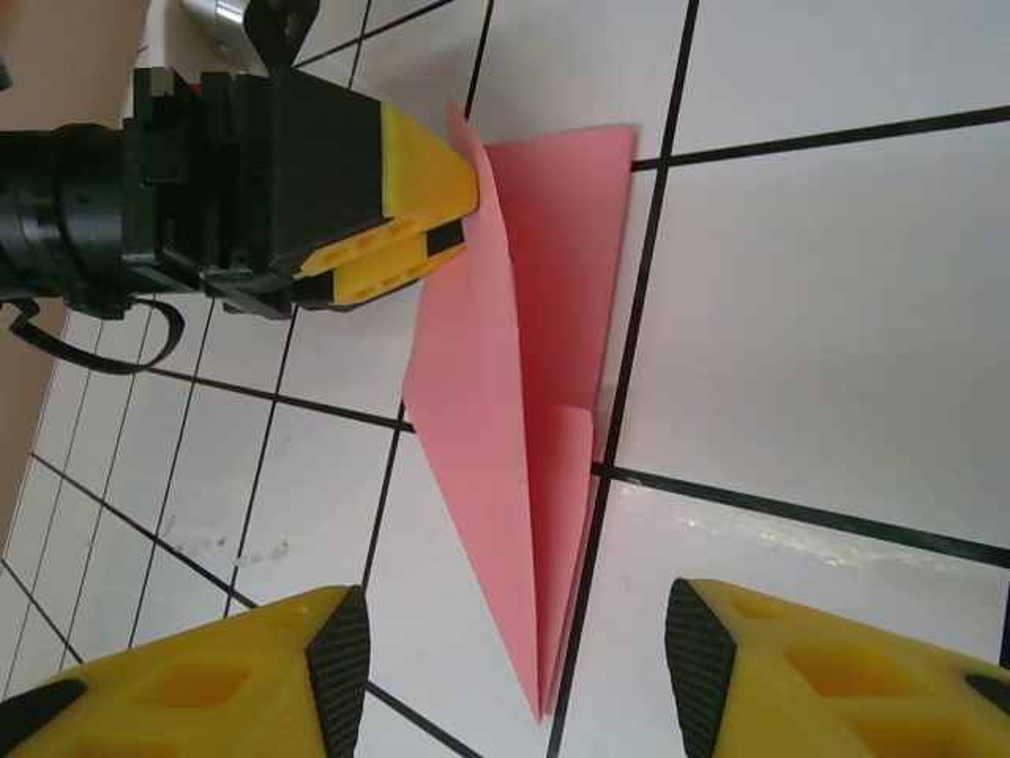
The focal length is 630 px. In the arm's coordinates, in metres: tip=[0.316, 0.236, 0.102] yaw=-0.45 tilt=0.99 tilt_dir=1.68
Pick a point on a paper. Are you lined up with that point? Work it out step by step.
Paper: pixel (505, 316)
Spot straight below the gripper: (738, 602)
Gap right in the image ≈ -0.064 m
Gap up in the image ≈ 0.095 m
Image right, in the arm's axes = (cos(yaw), sin(yaw)) = (cos(-0.45), sin(-0.45)) = (0.900, -0.435)
Image up, in the arm's axes = (-sin(yaw), cos(yaw)) = (0.435, 0.900)
Move = gap right × image right + gap up × image up = -0.064 × (0.900, -0.435) + 0.095 × (0.435, 0.900) = (-0.016, 0.113) m
Goal = tip + move = (0.316, 0.236) + (-0.016, 0.113) = (0.300, 0.349) m
Distance to move = √((-0.016)² + 0.113²) = 0.114 m
Lined up (within 0.02 m)? 0.114 ≥ 0.02, so no
